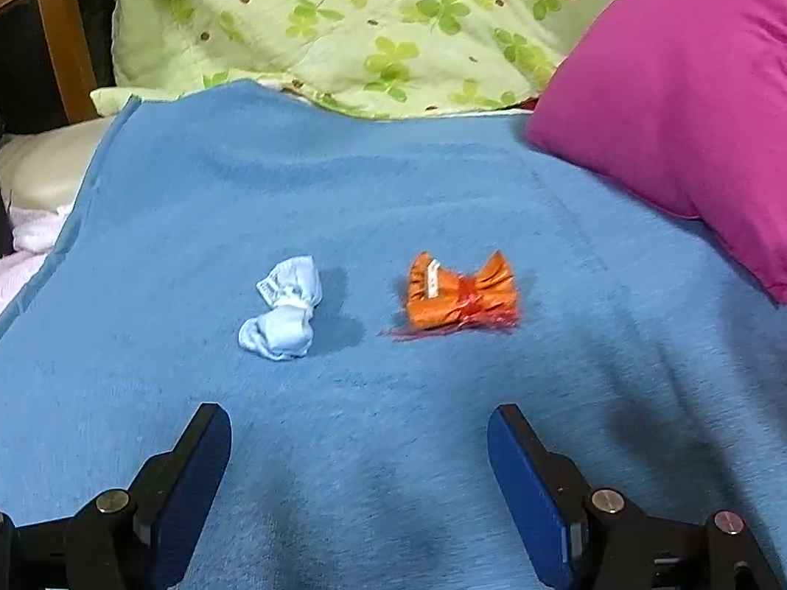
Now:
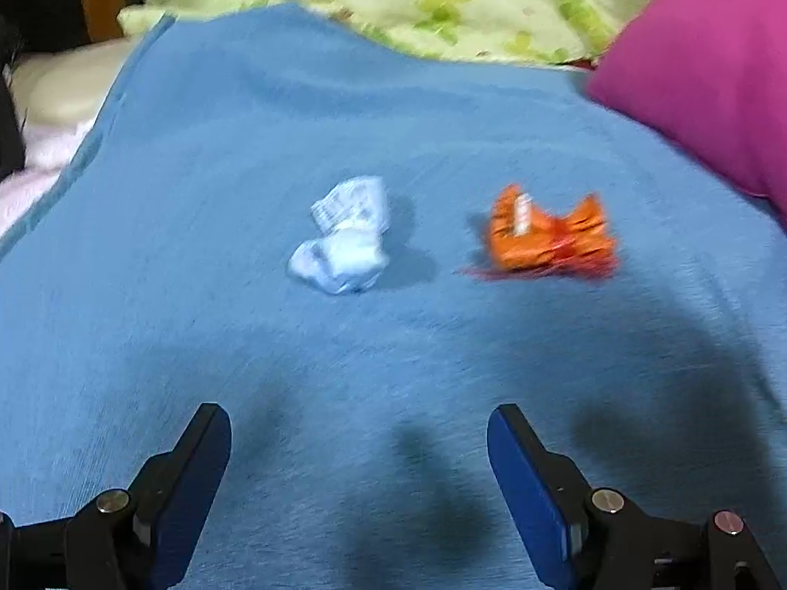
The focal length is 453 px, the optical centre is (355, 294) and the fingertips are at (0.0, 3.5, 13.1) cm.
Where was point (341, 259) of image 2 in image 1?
[274, 334]
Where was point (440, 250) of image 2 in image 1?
[367, 315]
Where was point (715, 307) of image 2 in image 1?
[627, 340]
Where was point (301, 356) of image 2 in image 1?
[248, 415]
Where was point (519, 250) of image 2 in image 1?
[429, 312]
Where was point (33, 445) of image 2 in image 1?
[37, 496]
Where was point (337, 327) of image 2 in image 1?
[276, 389]
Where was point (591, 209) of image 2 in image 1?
[497, 266]
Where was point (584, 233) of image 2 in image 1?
[490, 289]
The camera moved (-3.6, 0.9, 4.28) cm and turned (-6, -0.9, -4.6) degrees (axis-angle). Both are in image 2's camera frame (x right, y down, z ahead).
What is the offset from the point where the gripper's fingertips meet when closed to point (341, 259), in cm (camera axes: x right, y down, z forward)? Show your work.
Match in image 1: (274, 334)
Lens distortion: small
With the camera's turn undone = (274, 334) rotated by (6, 0.9, 4.6) degrees = (281, 280)
Disparity in x = 281 − 341 = -60 px
Pixels from centre = 281 − 355 = -74 px
Depth = (focal length × move right − pixels from centre × move ahead) / disparity = (453 × (-3.6) − (-74) × 4.28) / (-60) = (-1630.8 − (-316.72)) / (-60) = -1314.08 / (-60) = 21.9 cm
Right of the camera = (x − centre x) × depth / focal length = (341 − 355) × 21.9 / 453 = -0.7 cm
Down from the camera = (y − centre y) × depth / focal length = (259 − 294) × 21.9 / 453 = -1.7 cm
From the fingertips = (right, down, depth) − fingertips = (-0.7, -1.7, 21.9) − (0.0, 3.5, 13.1) = (-0.7, -5.2, 8.8) cm
If I closed now, would that point be between the fingertips? no
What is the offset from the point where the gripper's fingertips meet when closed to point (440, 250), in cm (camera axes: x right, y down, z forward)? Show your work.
Match in image 1: (367, 315)
Lens distortion: small
With the camera's turn undone = (367, 315) rotated by (6, 0.9, 4.6) degrees = (374, 269)
Disparity in x = 374 − 440 = -66 px
Pixels from centre = 374 − 355 = 19 px
Depth = (focal length × move right − pixels from centre × move ahead) / disparity = (453 × (-3.6) − 19 × 4.28) / (-66) = (-1630.8 − 81.32) / (-66) = -1712.12 / (-66) = 25.9 cm
Right of the camera = (x − centre x) × depth / focal length = (440 − 355) × 25.9 / 453 = 4.9 cm
Down from the camera = (y − centre y) × depth / focal length = (250 − 294) × 25.9 / 453 = -2.5 cm
From the fingertips = (right, down, depth) − fingertips = (4.9, -2.5, 25.9) − (0.0, 3.5, 13.1) = (4.9, -6.0, 12.8) cm
If I closed now, would that point be between the fingertips? no
